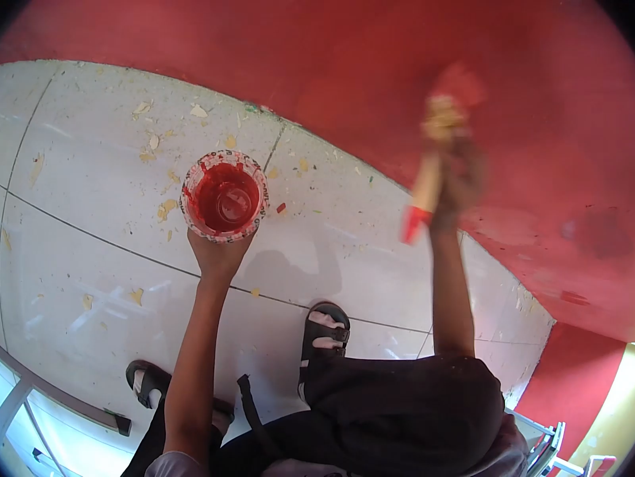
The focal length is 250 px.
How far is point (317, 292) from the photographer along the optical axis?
2.531ft

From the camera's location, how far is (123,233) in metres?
0.335

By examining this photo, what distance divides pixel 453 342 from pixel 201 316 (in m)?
0.357

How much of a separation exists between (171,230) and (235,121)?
0.225 m

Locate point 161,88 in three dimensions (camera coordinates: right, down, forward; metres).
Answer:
(-0.287, -0.285, 0.324)

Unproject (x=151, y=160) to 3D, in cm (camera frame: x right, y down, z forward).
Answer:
(-29.0, -14.1, 34.1)

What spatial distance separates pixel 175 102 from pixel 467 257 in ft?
2.932

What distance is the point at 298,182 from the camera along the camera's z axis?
1.488 ft

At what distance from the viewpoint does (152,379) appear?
1.074 ft

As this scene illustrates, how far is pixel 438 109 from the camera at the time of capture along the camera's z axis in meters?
0.195

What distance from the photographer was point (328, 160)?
0.473 m

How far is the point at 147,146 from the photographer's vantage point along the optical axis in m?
0.333

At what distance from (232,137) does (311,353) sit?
430 millimetres

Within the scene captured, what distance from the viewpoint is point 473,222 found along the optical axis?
21.90 inches

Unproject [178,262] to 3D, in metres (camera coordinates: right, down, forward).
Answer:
(-0.243, 0.040, 0.378)

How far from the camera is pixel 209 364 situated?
280 millimetres
